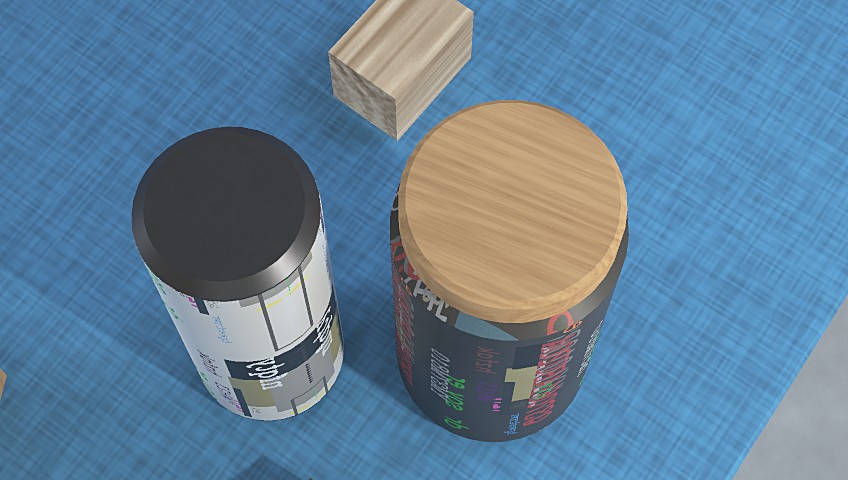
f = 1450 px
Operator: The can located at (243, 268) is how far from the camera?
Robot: Estimated at 396 mm.
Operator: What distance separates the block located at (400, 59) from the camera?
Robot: That's 533 mm.
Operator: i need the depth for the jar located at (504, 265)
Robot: Estimated at 390 mm.
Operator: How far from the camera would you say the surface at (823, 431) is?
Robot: Somewhere near 1474 mm.
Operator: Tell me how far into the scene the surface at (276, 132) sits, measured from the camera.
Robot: The surface at (276, 132) sits about 561 mm away.
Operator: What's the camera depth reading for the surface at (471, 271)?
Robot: Somewhere near 390 mm.
